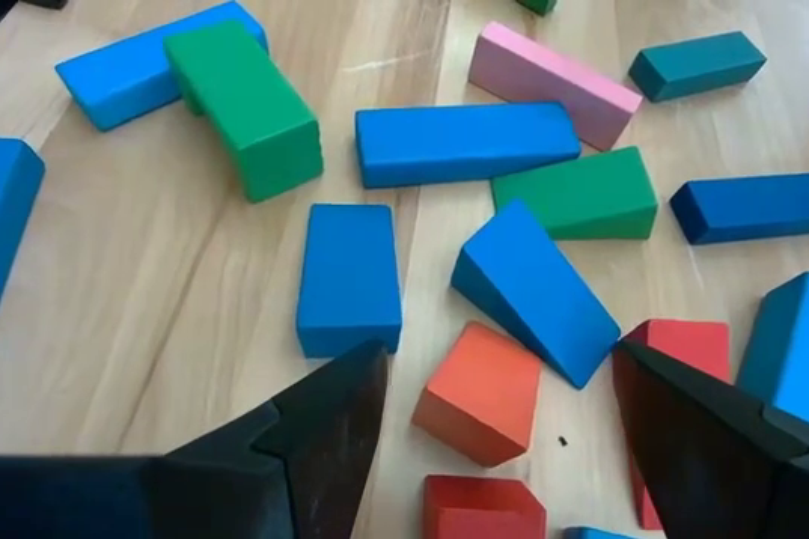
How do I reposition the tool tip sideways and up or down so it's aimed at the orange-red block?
0.4 centimeters left, 1.9 centimeters down.
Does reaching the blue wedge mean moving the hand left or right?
Right.
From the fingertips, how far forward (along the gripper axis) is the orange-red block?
~1.2 centimeters.
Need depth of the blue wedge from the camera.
~16.3 centimeters.
